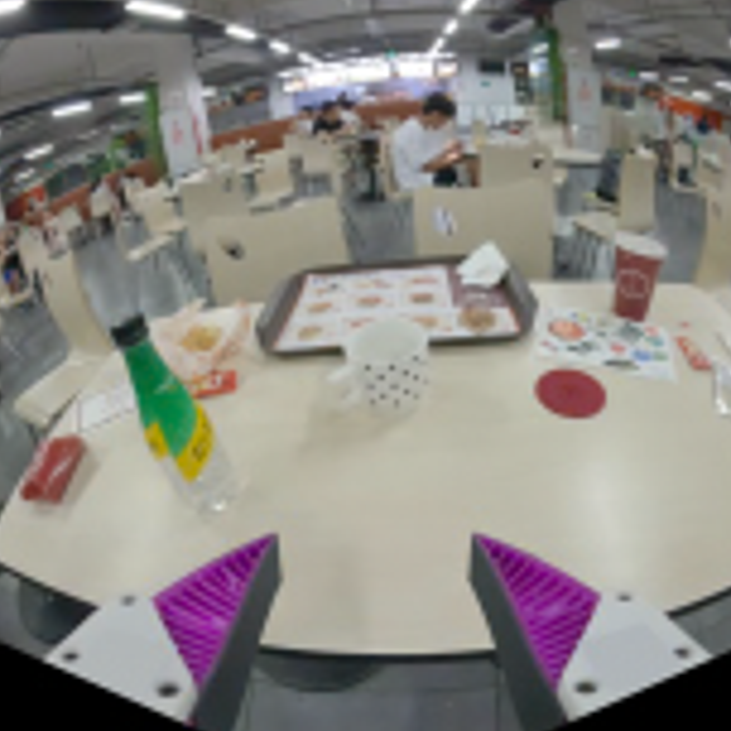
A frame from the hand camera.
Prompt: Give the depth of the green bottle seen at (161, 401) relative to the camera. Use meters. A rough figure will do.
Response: 0.32

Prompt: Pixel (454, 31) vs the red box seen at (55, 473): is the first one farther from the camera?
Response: yes

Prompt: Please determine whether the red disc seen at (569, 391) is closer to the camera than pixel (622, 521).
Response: no

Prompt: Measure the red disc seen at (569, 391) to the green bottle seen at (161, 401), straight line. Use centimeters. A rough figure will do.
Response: 44

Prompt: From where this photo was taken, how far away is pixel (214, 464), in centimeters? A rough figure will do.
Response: 37

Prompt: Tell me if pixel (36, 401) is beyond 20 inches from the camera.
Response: yes

